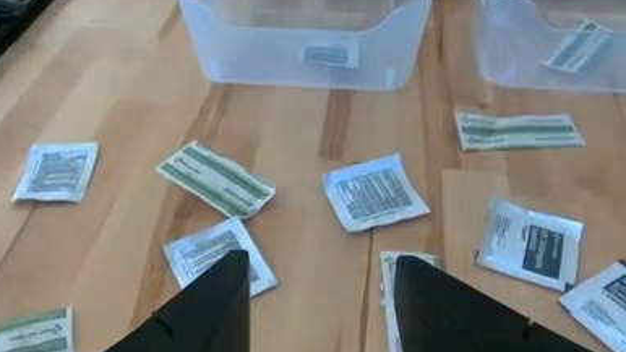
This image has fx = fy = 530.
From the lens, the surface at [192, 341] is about 67 millimeters away.
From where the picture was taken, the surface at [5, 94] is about 437 millimeters away.
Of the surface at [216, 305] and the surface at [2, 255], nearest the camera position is the surface at [216, 305].
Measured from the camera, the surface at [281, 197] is 354 millimeters away.
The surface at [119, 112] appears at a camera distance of 420 millimeters.
